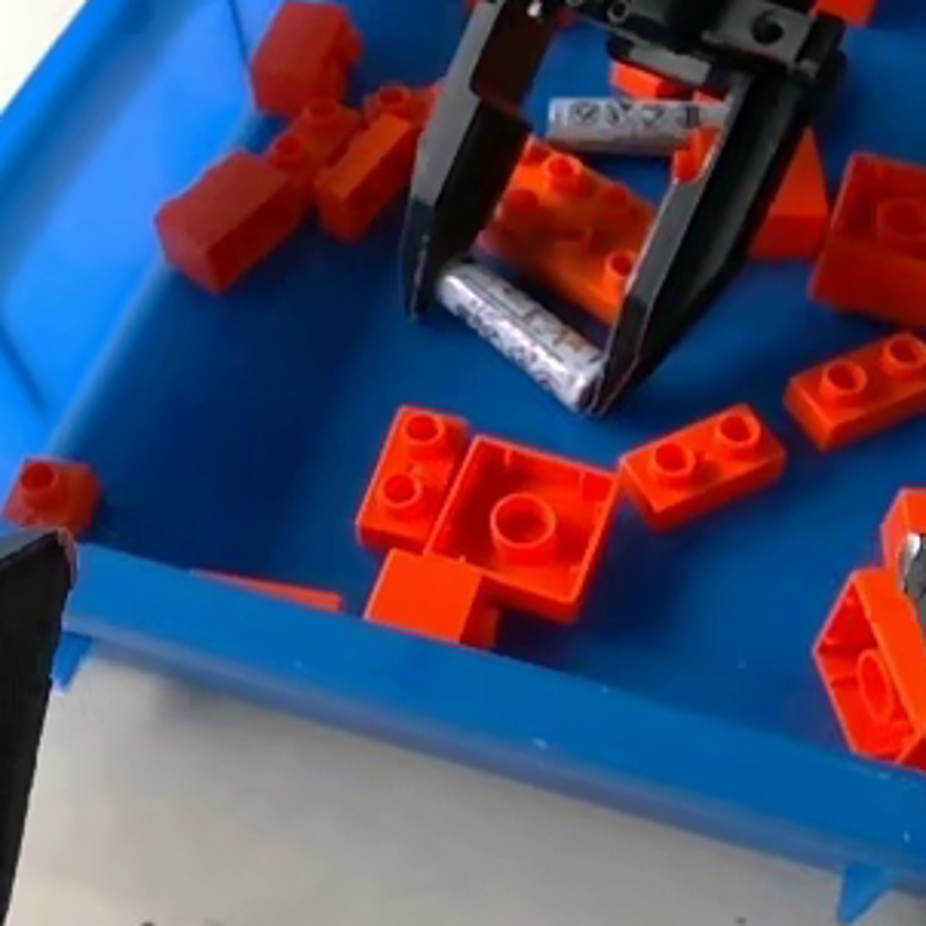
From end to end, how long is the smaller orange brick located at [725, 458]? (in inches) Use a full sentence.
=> At its longest, the smaller orange brick located at [725, 458] measures roughly 1.2 inches.
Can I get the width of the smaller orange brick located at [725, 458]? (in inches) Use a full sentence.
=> Edge to edge, the smaller orange brick located at [725, 458] spans 0.6 inches.
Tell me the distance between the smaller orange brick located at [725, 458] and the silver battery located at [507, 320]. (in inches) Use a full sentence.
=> The vector from the smaller orange brick located at [725, 458] to the silver battery located at [507, 320] has a length of 2.0 inches.
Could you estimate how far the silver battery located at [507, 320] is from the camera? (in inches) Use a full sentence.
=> The photo places the silver battery located at [507, 320] at a depth of 9.7 inches.
